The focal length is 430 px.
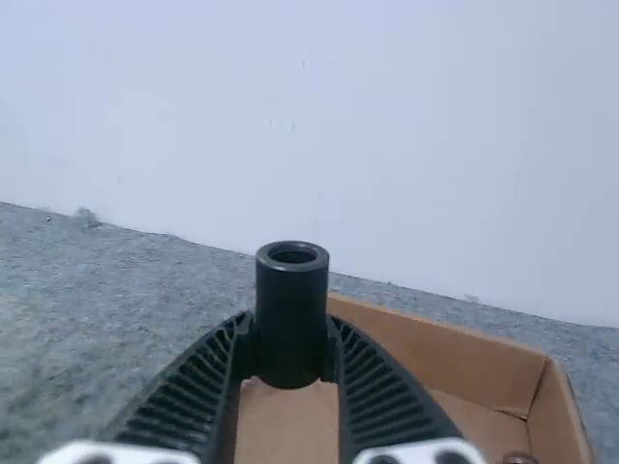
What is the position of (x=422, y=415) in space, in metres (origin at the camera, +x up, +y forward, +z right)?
(-0.034, 0.082, 0.019)

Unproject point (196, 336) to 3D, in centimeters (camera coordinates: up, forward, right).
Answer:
(-6.9, 29.0, -8.1)

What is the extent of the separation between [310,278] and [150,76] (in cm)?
40.3

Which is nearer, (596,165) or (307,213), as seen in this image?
(596,165)

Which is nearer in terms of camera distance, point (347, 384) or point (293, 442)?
point (347, 384)

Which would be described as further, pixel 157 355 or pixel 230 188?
pixel 230 188

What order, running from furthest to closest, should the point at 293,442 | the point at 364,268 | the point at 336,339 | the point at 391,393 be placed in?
the point at 364,268 → the point at 293,442 → the point at 336,339 → the point at 391,393

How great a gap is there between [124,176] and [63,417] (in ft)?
1.043

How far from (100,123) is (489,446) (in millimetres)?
463

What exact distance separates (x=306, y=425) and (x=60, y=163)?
441mm

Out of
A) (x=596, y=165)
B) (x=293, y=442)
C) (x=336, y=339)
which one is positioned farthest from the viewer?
(x=596, y=165)

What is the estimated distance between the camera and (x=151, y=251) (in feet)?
1.404

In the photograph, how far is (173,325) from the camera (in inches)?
11.87

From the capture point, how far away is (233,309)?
331 millimetres

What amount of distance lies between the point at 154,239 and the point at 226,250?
0.266 feet

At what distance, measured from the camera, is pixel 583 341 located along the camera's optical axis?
1.100ft

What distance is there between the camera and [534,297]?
369mm

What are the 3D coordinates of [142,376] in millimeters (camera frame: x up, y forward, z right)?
(-81, 247, -100)

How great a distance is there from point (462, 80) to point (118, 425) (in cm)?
34.0

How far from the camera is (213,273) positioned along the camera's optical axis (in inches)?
15.44

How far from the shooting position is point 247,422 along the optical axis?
0.712 feet

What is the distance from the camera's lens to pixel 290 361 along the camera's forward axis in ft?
0.364

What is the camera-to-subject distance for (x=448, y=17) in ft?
1.096
